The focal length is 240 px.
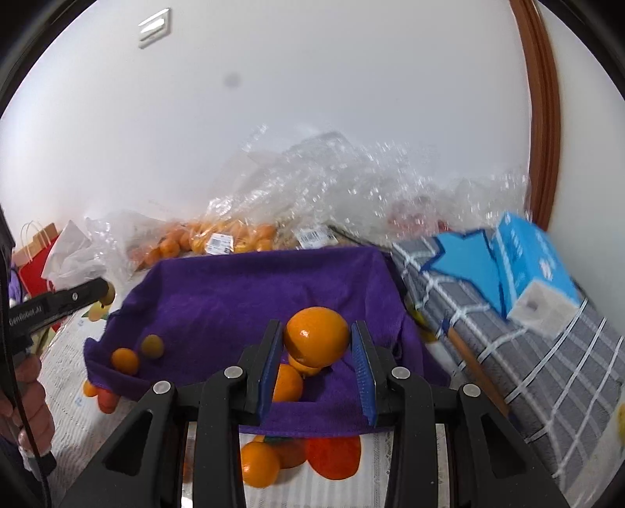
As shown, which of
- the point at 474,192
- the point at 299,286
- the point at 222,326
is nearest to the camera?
the point at 222,326

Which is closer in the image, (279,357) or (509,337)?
(279,357)

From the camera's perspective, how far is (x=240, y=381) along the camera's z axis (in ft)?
0.24

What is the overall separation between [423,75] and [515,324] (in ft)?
1.35

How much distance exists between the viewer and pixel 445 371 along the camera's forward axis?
0.578 ft

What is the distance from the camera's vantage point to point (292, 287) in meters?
0.29

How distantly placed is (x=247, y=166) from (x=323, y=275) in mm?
257

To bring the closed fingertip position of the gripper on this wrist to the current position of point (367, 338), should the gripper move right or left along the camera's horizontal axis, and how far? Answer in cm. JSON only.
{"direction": "right", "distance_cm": 2.1}

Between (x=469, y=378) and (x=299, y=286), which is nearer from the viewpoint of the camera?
(x=469, y=378)

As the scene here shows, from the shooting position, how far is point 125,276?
0.35 meters

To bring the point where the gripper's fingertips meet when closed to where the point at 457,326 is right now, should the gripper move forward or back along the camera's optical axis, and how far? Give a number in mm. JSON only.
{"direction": "forward", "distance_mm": 46}

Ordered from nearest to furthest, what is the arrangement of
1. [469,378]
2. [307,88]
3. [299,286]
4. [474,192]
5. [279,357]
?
[279,357] → [469,378] → [299,286] → [307,88] → [474,192]

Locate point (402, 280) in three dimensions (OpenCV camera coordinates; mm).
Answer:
(103, 17, 276)

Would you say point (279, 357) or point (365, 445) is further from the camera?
point (365, 445)

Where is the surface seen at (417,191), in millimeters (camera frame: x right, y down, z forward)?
(166, -122, 358)

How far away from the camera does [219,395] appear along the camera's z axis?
0.209ft

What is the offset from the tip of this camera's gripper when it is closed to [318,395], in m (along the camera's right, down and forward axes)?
(0.000, 0.068, 0.046)

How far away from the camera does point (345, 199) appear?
375mm

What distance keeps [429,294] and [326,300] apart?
0.373 ft

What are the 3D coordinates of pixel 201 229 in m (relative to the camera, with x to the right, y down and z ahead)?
(-0.215, -0.067, 0.407)

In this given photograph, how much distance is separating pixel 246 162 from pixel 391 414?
17.23 inches

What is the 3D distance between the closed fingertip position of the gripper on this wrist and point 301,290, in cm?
15.9

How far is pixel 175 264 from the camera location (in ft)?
1.04

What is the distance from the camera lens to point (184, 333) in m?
0.24

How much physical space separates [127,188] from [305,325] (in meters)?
0.60

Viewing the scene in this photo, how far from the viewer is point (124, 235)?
0.967 ft

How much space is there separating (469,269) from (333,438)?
0.731 ft
